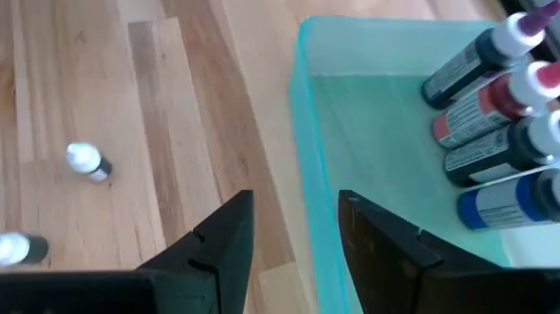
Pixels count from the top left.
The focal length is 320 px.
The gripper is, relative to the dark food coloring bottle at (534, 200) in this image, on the left.
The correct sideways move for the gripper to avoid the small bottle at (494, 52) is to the left.
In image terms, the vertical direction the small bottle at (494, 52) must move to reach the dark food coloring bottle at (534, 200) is down.
